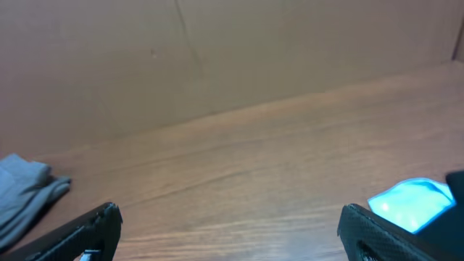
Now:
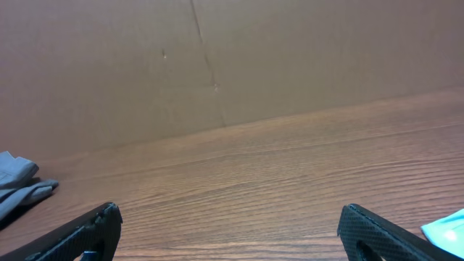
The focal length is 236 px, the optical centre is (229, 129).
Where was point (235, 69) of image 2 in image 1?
[222, 64]
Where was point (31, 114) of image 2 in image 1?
[26, 115]
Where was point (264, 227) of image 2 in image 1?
[258, 208]
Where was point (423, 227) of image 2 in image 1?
[368, 201]
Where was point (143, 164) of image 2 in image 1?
[146, 156]
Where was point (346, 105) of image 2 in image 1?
[321, 90]
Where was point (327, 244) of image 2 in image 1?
[304, 218]
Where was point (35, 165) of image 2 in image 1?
[49, 168]
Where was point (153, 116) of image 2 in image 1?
[148, 109]
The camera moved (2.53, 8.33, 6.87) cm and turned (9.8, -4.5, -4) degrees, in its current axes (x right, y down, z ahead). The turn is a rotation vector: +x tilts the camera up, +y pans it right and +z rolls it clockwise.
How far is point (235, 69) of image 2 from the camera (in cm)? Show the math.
Same point in image 1: (222, 64)
Lens distortion: small
Corrected for the turn = (222, 64) rotated by (-9.8, 4.5, 4) degrees = (244, 106)
Parallax in y = 106 − 69 = 37 px
Pixels from centre = 106 − 129 = -23 px
Depth = (focal length × move down − pixels from centre × move ahead) ÷ parallax = (236 × 8.33 − (-23) × 6.87) ÷ 37 = (1965.88 − (-158.01)) ÷ 37 = 2123.89 ÷ 37 = 57.4 cm
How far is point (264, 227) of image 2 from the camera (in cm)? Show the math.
Same point in image 1: (258, 208)
Lens distortion: small
Corrected for the turn = (258, 208) rotated by (-9.8, 4.5, 4) degrees = (272, 260)
Parallax in y = 260 − 227 = 33 px
Pixels from centre = 260 − 129 = 131 px
Depth = (focal length × move down − pixels from centre × move ahead) ÷ parallax = (236 × 8.33 − 131 × 6.87) ÷ 33 = (1965.88 − 899.97) ÷ 33 = 1065.91 ÷ 33 = 32.3 cm
